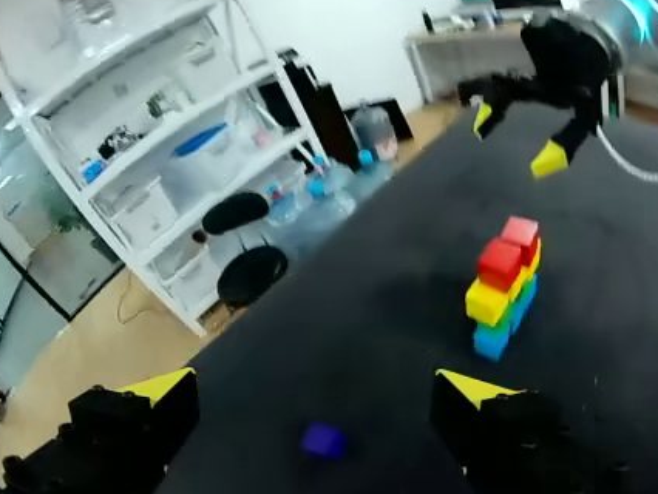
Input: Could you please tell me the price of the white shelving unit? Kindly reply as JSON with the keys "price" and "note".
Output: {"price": null, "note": "The price of the shelving unit can't be told from the photo."}
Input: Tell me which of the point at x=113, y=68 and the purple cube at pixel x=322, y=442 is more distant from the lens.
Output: The point at x=113, y=68.
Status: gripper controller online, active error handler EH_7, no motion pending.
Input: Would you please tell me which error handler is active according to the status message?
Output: The active error handler is EH_7.
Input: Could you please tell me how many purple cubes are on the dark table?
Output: One purple cube
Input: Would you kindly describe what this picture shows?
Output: A tilted view over a dark table shows a stack of colourful blocks, a separate purple cube and black grippers with yellow tips, with white shelves and large plastic bottles in the background.
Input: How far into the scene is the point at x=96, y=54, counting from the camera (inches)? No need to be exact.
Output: 36 in.
